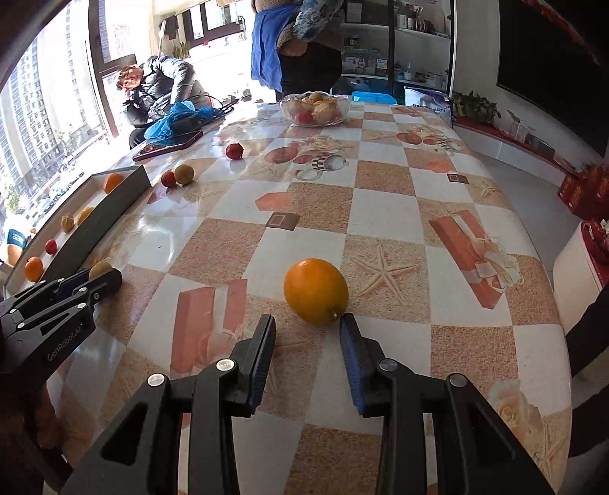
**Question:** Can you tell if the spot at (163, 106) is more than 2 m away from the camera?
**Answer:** Nope

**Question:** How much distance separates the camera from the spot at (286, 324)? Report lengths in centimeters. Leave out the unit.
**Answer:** 13.1

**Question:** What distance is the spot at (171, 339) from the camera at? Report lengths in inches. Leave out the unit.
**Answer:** 4.9

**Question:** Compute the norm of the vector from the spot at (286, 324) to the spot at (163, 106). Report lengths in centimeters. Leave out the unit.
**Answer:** 160.0

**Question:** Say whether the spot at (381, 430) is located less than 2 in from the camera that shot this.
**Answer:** Nope

